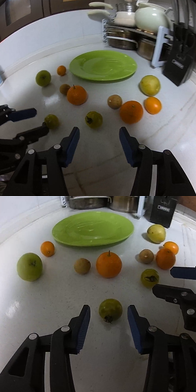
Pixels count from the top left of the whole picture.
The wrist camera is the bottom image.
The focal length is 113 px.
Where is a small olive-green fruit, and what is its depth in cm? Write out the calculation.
Pixel: (110, 310)
Edge pixels: (101, 317), (120, 302)
Span in pixels = √((120 - 101)² + (317 - 302)²) = 24 px
Actual span ≈ 2.9 cm
Distance from the camera = focal length · actual span / span in pixels = 113 · 2.9 / 24 = 13.7 cm
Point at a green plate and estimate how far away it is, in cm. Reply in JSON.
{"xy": [120, 235], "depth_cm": 25.0}
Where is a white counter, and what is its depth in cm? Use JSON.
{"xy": [18, 319], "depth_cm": 12.6}
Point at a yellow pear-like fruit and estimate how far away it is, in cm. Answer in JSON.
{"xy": [156, 233], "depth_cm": 23.5}
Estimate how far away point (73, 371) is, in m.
0.094
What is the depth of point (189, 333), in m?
0.124
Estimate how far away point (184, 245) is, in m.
0.282
